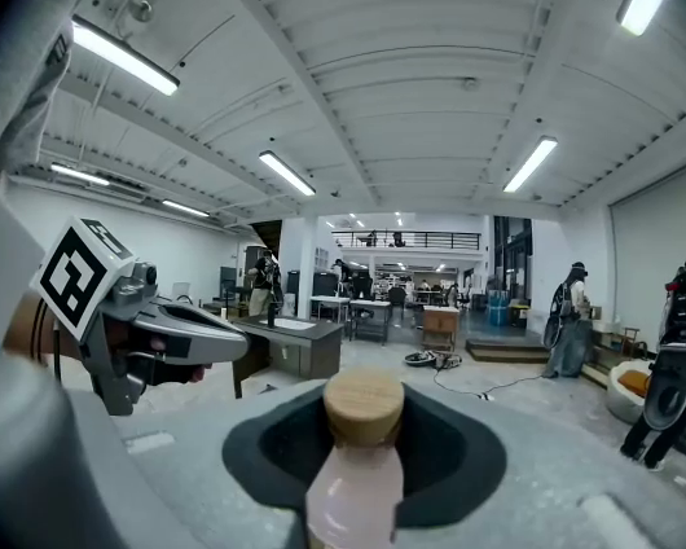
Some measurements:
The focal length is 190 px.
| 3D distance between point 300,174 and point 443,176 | 2.43 metres |
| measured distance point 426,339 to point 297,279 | 3.36 metres |
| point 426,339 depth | 3.41 metres |
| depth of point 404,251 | 5.70 metres |
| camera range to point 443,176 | 2.80 metres |
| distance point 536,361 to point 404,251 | 4.34 metres |
